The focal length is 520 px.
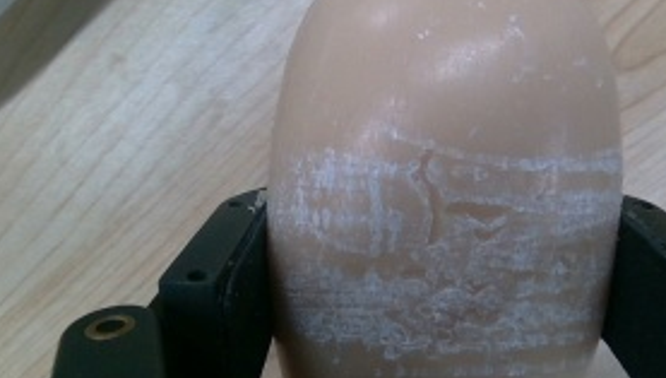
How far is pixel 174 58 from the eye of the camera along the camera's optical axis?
0.405ft

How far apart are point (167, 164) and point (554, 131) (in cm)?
9.1

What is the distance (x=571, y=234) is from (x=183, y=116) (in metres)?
0.09

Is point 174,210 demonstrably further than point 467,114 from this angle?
Yes

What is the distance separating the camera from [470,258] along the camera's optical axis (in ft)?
0.23

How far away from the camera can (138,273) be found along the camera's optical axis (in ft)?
0.44

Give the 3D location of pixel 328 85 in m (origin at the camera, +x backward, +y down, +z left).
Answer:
(-0.072, -0.014, 0.000)

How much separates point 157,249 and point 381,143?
0.272 feet

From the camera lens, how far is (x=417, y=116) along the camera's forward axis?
0.218ft

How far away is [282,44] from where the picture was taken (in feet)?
0.39

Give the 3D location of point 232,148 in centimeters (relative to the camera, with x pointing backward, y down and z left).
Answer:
(-12.5, -0.9, 2.3)

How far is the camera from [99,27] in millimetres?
124

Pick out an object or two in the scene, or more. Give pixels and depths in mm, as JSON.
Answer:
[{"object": "soap", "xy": [446, 220], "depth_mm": 68}]

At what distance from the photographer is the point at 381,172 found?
2.69 inches

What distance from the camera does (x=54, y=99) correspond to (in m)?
0.13

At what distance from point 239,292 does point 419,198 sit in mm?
28

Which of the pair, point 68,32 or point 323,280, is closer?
point 323,280
